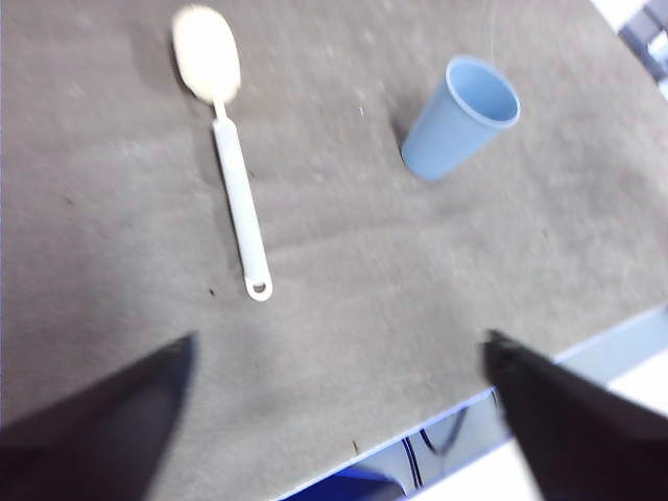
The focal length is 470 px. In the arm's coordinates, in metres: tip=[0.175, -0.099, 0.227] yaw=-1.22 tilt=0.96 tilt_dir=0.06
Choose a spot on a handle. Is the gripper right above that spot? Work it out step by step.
Handle: pixel (248, 239)
Where the gripper would land: (215, 458)
Offset right in the picture ≈ 0.003 m
Offset up in the picture ≈ 0.160 m
Picture right, in the arm's axes = (cos(yaw), sin(yaw)) = (cos(-1.22), sin(-1.22)) = (0.344, -0.939)
Picture up, in the arm's axes = (-sin(yaw), cos(yaw)) = (0.939, 0.344)
Move = offset right × picture right + offset up × picture up = 0.003 × (0.344, -0.939) + 0.160 × (0.939, 0.344) = (0.151, 0.052) m
New position = tip + move = (0.175, -0.099) + (0.151, 0.052) = (0.326, -0.047) m
Distance to move = √(0.151² + 0.052²) = 0.160 m
Lined up (within 0.02 m)? 0.160 ≥ 0.02, so no
